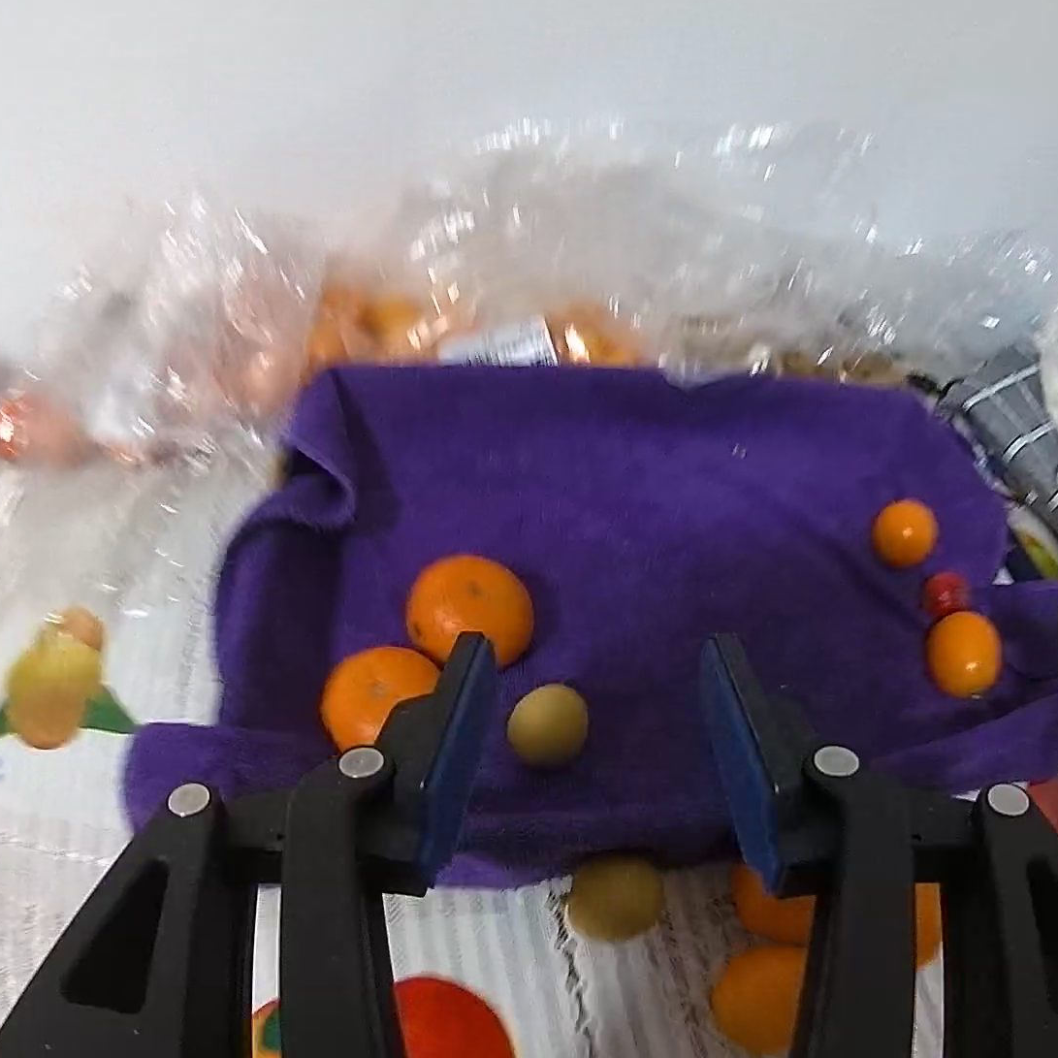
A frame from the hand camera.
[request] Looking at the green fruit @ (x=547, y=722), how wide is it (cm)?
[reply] 2.5cm.
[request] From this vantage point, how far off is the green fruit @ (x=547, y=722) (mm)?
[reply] 169mm.
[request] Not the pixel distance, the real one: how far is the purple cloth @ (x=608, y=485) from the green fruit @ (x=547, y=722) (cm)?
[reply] 12.6cm.
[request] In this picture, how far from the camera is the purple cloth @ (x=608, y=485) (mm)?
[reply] 270mm.
